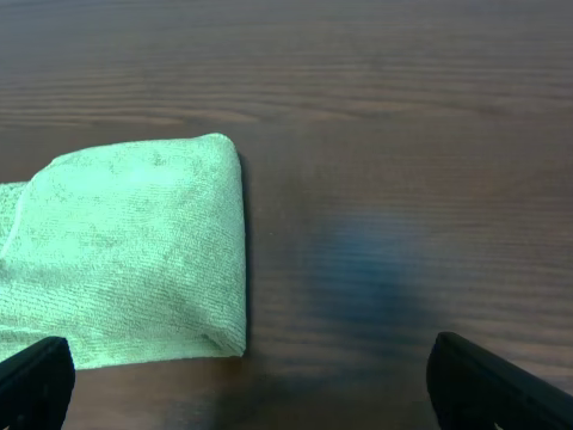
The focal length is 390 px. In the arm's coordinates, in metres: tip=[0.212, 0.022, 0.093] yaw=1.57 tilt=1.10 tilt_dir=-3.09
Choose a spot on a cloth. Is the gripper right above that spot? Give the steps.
Cloth: at (108, 269)
Where the gripper would land: (260, 422)
Error right in the picture: about -0.071 m
Error up in the picture: about 0.062 m
Picture right, in the arm's axes = (cos(yaw), sin(yaw)) = (cos(1.57), sin(1.57)) = (0.001, 1.000)
Picture up, in the arm's axes = (-sin(yaw), cos(yaw)) = (-1.000, 0.001)
Move = error right * picture right + error up * picture up = -0.071 * (0.001, 1.000) + 0.062 * (-1.000, 0.001) = (-0.062, -0.071) m
New position = tip + move = (0.212, 0.022) + (-0.062, -0.071) = (0.150, -0.049) m
Length of the move = sqrt((-0.062)^2 + (-0.071)^2) = 0.094 m
Lined up (within 0.02 m)? 0.094 >= 0.02, so no
